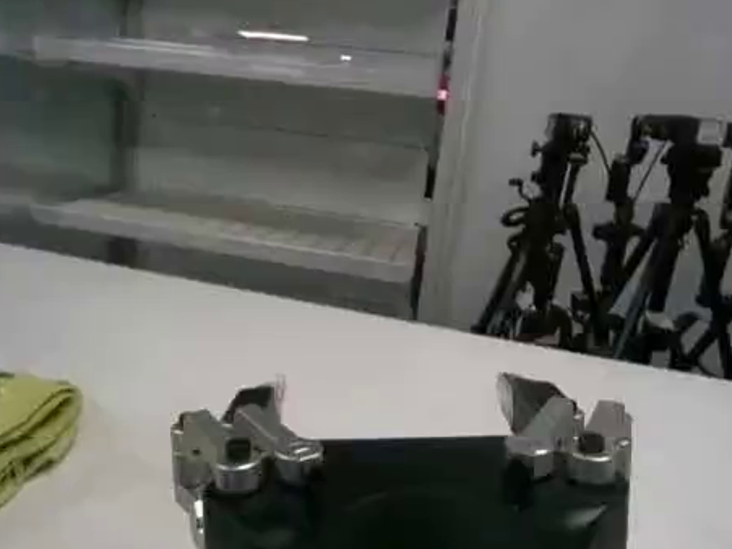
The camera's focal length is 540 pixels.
What depth would a depth sensor at the camera report for the spot at (404, 374)? -> That's 0.50 metres.
What's the range from the camera to the spot at (258, 18)? -> Roughly 1.42 metres.
Estimate the camera's range to the spot at (8, 25). -> The spot at (8, 25) sits about 1.15 metres away.
Tell me the distance from the viewpoint to the spot at (460, 65). -> 1.36 metres.
is the spot at (521, 65) further away than 0.8 metres from cam
(Y/N) -> Y
More than 0.7 metres between the camera and the spot at (374, 41)? (Y/N) -> Y
In three-dimensional space, how far apart are the spot at (8, 25) and the spot at (404, 374)? -> I get 1.19 metres.
